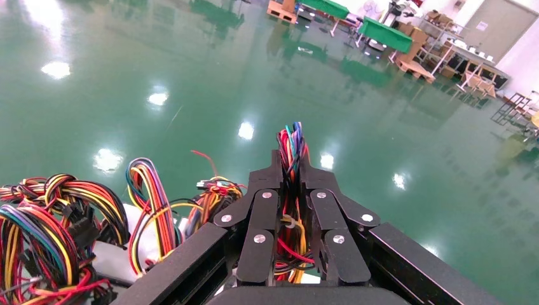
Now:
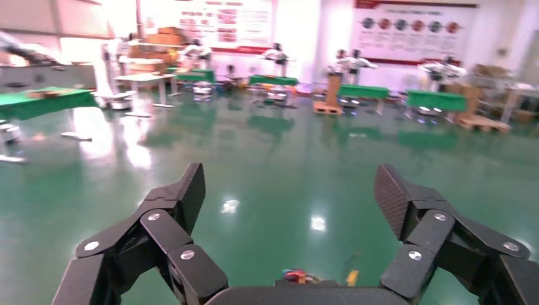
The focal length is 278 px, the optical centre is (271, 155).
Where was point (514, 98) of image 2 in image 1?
[448, 53]
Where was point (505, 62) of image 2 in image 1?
[456, 16]
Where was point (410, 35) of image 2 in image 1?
out of view
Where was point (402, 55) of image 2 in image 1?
out of view
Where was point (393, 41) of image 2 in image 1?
out of view
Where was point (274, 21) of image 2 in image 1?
out of view
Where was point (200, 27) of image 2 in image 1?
out of view
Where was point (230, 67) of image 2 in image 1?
out of view
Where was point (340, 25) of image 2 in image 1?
out of view
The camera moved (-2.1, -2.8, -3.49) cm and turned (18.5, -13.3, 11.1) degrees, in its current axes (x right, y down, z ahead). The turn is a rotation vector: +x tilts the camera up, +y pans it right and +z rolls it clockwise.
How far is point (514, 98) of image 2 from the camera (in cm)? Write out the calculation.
Match in image 1: (448, 53)
Lens distortion: small
With the camera's turn undone = (448, 53) rotated by (-18.5, 13.3, -11.1) degrees = (515, 97)
Shift in x = 515 - 514 = 1 px, too small to triangulate
Depth by eye ≈ 441.3 cm
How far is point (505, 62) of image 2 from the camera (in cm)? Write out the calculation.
Match in image 1: (456, 16)
Lens distortion: small
With the camera's turn undone = (456, 16) rotated by (-18.5, 13.3, -11.1) degrees = (507, 61)
Shift in x = 507 - 505 = 2 px, too small to triangulate
Depth by eye ≈ 489.1 cm
